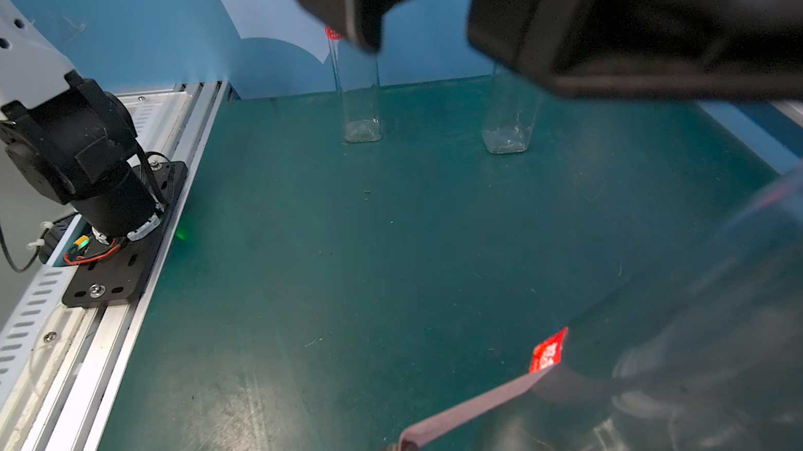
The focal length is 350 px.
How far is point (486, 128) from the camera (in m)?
0.474
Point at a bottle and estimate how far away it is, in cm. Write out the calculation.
Location: (361, 106)
Opposite edges: (336, 85), (378, 78)
Apparent size = sqrt((378 - 336)^2 + (85 - 78)^2) = 43 px
Real size: about 5.3 cm
Distance from the camera = focal length * real size / apparent size = 350 * 5.3 / 43 = 43.1 cm
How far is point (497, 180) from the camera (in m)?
0.436
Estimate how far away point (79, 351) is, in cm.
32.1
